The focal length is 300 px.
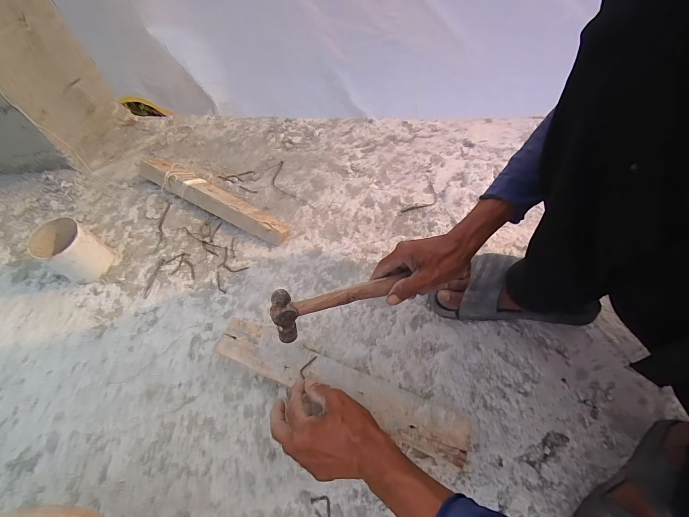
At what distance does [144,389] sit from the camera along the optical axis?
1.424 ft

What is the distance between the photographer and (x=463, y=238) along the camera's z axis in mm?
377

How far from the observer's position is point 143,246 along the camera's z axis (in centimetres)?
56.0

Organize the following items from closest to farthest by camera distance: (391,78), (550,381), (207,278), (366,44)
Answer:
(550,381) → (207,278) → (366,44) → (391,78)

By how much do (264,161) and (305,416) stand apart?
1.831 feet

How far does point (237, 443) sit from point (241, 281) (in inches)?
9.62

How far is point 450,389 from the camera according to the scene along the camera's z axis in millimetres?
435

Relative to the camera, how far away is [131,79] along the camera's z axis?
1.26m

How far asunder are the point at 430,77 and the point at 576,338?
1.16 metres

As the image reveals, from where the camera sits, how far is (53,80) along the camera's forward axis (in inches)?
23.33

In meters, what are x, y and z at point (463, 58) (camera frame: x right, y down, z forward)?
(0.486, -0.817, 1.237)

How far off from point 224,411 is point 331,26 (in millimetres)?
1040

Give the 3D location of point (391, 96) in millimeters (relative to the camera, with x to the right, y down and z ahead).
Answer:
(193, -670, 1246)

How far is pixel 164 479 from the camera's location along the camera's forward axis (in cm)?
38.4

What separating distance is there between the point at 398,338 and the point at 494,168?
1.532 feet

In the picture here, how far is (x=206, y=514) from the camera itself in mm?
364

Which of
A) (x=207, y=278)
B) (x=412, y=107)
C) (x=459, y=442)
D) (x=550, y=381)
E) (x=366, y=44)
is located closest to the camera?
(x=459, y=442)

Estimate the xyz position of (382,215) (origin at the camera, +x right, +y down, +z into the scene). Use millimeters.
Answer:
(77, -86, 607)

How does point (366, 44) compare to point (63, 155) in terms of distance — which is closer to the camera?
point (63, 155)

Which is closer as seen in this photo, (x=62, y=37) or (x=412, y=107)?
(x=62, y=37)

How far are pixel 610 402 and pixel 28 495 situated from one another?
0.79m

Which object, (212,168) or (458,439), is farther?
(212,168)

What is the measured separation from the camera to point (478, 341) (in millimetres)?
469
